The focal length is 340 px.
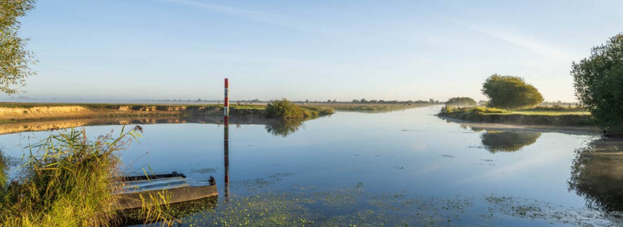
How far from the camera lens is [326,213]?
12.3 metres

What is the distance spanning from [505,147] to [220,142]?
26885mm

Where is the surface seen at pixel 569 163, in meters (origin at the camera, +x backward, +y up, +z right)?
(-23.43, -3.41, 17.50)

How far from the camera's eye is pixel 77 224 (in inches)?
340

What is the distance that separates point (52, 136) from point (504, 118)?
243 feet

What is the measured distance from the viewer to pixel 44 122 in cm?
5160

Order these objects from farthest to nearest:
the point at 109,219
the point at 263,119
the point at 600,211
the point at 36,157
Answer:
the point at 263,119, the point at 600,211, the point at 109,219, the point at 36,157

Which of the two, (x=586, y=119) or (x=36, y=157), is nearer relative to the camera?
(x=36, y=157)

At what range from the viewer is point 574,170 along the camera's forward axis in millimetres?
21032

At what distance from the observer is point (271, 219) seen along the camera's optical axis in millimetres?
11510

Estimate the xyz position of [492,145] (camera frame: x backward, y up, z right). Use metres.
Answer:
(-32.92, -3.08, 17.35)

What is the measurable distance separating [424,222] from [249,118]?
61.8 m

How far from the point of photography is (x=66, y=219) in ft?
26.8

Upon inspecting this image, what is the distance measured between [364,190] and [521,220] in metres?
6.14

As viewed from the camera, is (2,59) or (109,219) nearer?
(109,219)

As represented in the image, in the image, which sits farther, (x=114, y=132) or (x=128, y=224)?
(x=114, y=132)

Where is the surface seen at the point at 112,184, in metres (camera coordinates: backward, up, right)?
(-9.60, -2.06, -5.75)

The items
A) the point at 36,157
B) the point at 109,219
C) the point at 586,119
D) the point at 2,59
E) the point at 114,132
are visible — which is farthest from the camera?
the point at 586,119

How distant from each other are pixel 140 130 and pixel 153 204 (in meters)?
3.46

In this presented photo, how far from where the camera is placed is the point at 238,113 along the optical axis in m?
75.0

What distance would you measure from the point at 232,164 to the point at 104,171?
43.8 feet

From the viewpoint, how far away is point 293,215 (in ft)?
39.6

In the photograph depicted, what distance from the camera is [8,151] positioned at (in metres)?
24.2
